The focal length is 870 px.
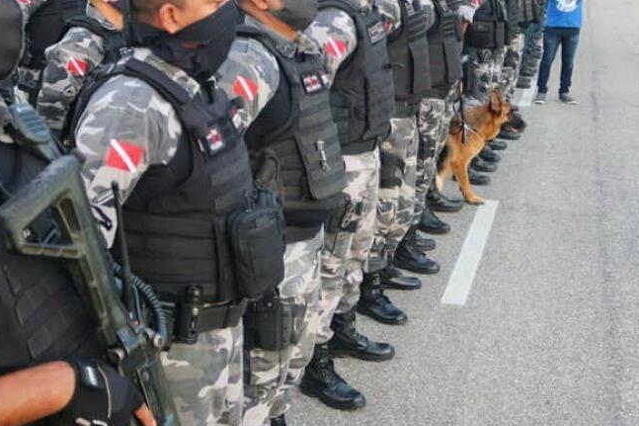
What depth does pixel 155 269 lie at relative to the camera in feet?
7.74

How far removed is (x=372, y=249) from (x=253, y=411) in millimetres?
1833

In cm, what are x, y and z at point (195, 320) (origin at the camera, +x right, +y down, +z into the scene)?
(-34, 29, 238)

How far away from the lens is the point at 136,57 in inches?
90.7

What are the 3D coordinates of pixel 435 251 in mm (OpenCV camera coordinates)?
(781, 260, 5802)

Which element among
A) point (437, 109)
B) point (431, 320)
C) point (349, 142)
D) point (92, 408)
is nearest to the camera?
point (92, 408)

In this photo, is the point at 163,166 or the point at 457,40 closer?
the point at 163,166

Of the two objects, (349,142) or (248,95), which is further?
(349,142)

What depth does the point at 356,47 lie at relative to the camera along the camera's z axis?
12.7 ft

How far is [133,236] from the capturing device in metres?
2.35

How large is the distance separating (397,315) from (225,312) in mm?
2345

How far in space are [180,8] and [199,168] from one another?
1.47ft

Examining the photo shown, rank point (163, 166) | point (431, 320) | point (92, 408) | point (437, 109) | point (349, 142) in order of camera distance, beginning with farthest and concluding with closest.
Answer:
point (437, 109) → point (431, 320) → point (349, 142) → point (163, 166) → point (92, 408)

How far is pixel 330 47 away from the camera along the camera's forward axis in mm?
3680

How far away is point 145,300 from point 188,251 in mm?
406

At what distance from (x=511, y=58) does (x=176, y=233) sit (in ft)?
25.4

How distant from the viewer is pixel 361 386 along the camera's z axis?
4012mm

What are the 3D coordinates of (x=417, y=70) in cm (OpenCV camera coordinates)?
(55, -80, 489)

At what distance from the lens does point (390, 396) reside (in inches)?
154

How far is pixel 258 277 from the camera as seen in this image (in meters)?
2.37

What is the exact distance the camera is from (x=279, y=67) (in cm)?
284

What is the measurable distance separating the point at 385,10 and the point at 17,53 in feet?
10.5

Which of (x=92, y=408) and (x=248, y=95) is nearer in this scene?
(x=92, y=408)
